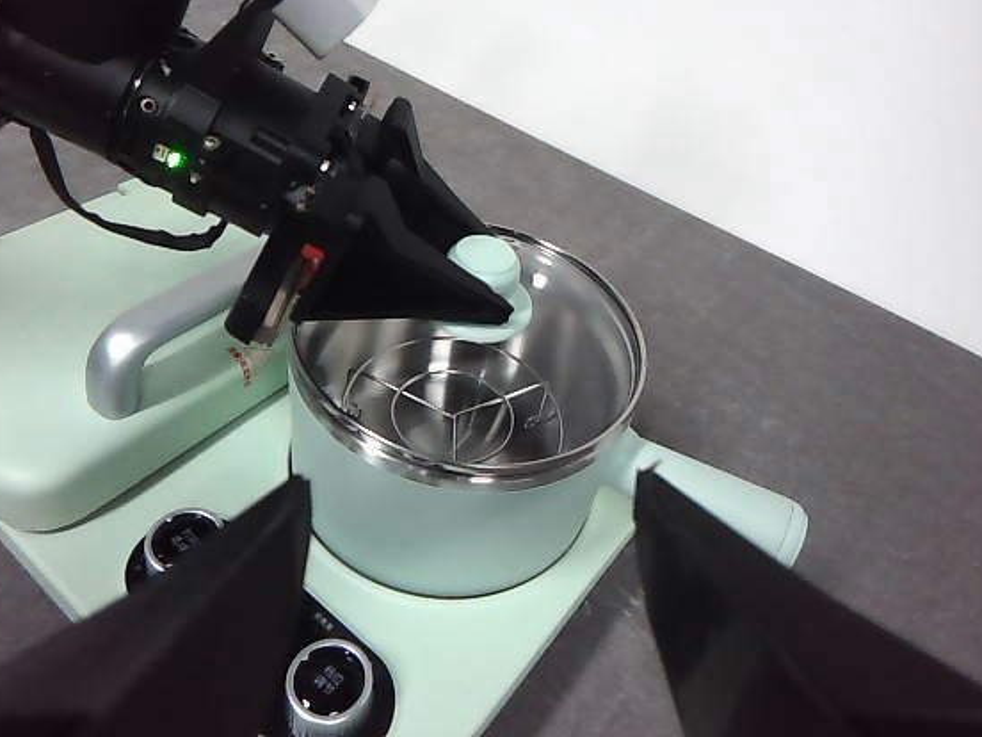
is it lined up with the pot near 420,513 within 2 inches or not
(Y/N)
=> N
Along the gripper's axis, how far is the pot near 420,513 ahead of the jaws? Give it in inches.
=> 6.3 inches
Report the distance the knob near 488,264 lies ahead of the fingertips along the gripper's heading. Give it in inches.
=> 8.0 inches
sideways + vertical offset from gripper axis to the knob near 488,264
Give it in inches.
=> right 0.2 inches / down 1.1 inches
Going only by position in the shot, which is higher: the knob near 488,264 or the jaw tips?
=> the knob near 488,264
